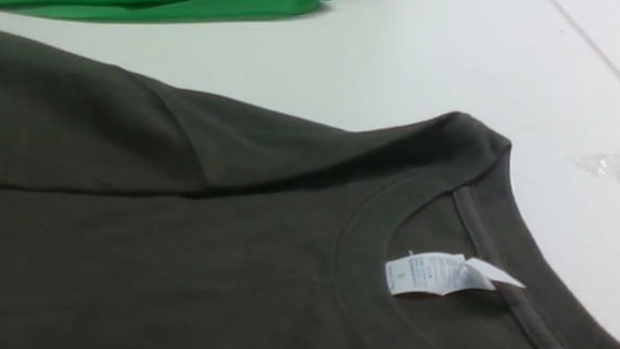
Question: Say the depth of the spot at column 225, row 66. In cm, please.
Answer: 59.5 cm.

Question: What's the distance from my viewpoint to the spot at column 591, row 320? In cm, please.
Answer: 39.7 cm.

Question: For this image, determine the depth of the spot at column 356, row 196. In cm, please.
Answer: 47.1 cm.

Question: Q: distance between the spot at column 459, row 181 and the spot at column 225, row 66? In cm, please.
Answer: 18.4 cm.

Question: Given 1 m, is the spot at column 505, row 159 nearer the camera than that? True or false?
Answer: True.

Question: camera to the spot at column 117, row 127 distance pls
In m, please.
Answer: 0.498 m.

